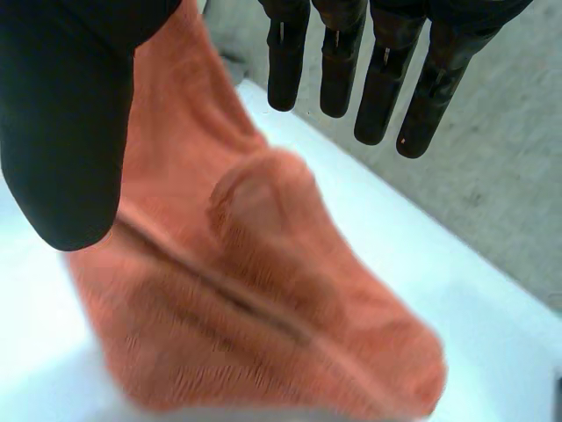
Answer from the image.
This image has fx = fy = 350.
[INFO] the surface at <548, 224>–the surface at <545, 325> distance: 18.3 centimeters
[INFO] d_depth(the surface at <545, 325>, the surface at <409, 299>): 11.7 centimeters
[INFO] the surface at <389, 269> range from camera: 36.8 centimeters
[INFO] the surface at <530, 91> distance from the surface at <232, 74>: 52.2 centimeters
